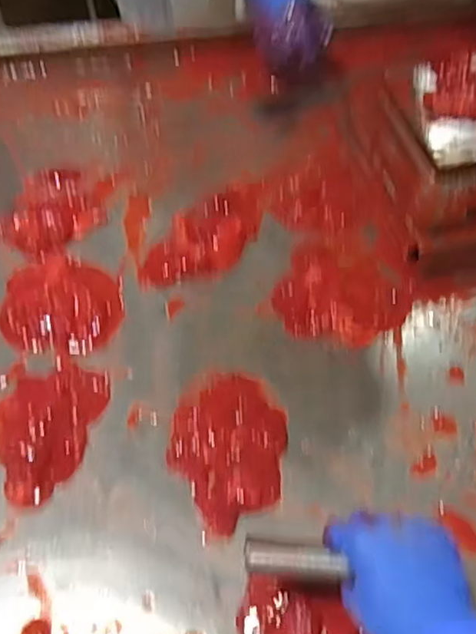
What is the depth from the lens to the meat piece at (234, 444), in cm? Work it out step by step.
Opposite edges: (226, 373), (226, 536)
Physical size across the line of sight ≈ 17.0 cm
Size in pixels = 536 − 373 = 163 px
Focal length ≈ 610 px
Distance = focal length × physical size / size in pixels = 610 × 17.0 / 163 = 63.6 cm
